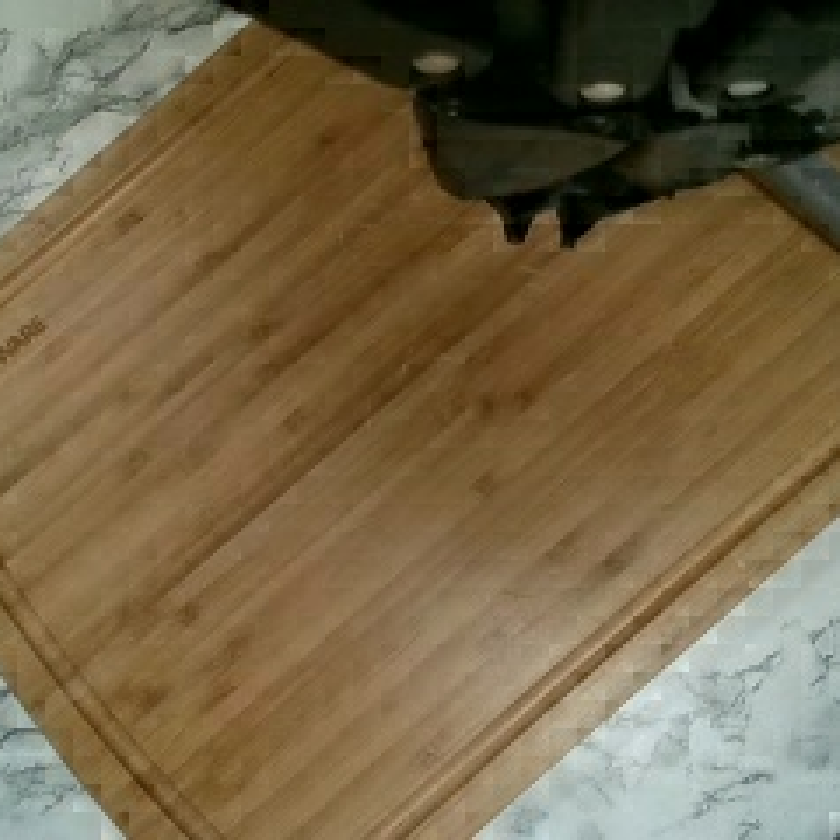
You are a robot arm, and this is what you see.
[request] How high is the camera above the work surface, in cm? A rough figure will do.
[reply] around 41 centimeters
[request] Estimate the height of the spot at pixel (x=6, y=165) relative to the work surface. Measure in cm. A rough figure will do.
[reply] around 0 centimeters
